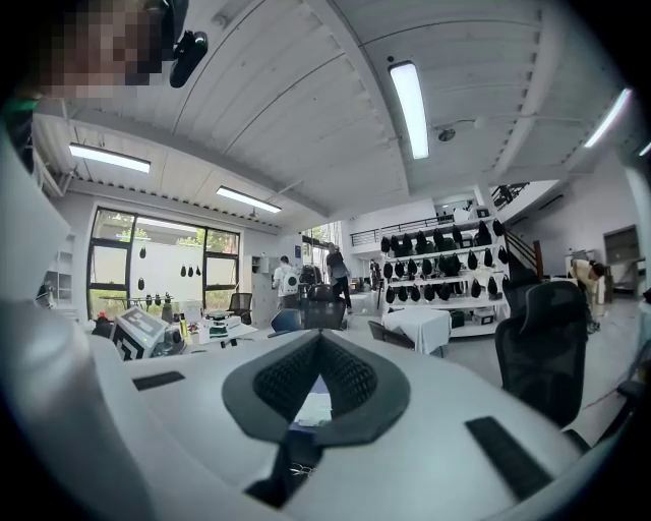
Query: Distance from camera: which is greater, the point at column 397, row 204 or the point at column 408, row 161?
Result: The point at column 397, row 204 is deeper.
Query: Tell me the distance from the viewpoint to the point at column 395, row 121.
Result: Around 136 centimeters.
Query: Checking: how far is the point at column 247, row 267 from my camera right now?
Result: Estimated at 370 centimeters.
